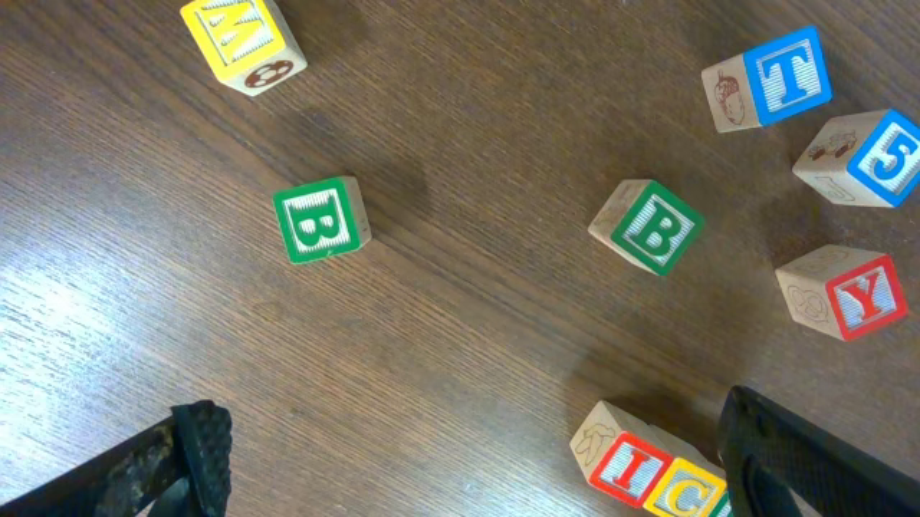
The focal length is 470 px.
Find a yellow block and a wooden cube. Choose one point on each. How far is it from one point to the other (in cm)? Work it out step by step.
Yellow block: pixel (235, 29), depth ≈ 17.3 cm
Wooden cube: pixel (838, 282), depth ≈ 19.9 cm
Offset across the image ≈ 26.6 cm
Depth offset = 19.9 − 17.3 = 2.6 cm
Straight-line distance = √(offset across the image² + depth offset²) = √(26.6² + 2.6²) = 26.7 cm
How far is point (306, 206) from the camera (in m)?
0.19
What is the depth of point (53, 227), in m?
0.21
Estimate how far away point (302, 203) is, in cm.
19.3
